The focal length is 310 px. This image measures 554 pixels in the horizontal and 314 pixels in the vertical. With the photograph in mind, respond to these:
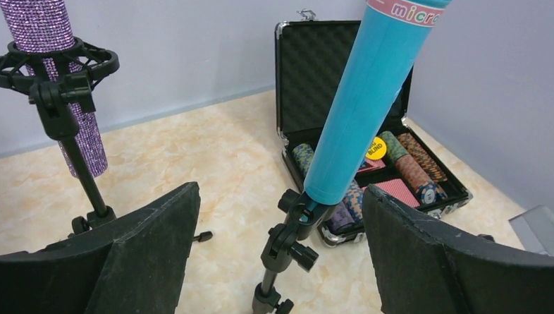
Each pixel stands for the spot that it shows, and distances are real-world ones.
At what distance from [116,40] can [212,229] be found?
0.36m

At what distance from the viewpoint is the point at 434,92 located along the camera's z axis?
74.5 cm

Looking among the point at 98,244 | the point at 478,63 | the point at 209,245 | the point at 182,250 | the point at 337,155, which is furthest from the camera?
the point at 478,63

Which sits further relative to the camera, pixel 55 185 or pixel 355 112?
pixel 55 185

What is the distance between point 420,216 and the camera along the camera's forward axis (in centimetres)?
10.0

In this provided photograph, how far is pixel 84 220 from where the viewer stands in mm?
301

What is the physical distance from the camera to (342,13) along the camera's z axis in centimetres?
75.8

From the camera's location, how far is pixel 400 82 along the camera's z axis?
0.543 feet

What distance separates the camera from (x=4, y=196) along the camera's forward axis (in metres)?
0.47

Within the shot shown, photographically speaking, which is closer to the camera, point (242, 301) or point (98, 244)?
point (98, 244)

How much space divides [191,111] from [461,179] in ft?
1.92

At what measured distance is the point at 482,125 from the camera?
0.68 m

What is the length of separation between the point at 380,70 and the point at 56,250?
0.15 m

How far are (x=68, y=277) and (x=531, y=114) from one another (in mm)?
767

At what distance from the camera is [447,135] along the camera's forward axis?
29.80 inches

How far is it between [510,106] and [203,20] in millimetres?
643

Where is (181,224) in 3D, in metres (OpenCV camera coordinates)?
(-0.039, 0.027, 0.125)

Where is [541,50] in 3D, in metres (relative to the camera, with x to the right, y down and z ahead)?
(0.483, -0.194, 0.546)

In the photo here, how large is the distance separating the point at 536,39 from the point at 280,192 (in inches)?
21.39

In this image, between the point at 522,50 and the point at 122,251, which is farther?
the point at 522,50

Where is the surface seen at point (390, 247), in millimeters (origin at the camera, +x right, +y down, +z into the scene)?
(41, 32, 110)

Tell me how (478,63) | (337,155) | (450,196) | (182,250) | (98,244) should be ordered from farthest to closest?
(478,63), (450,196), (337,155), (182,250), (98,244)

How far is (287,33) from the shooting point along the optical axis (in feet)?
1.67
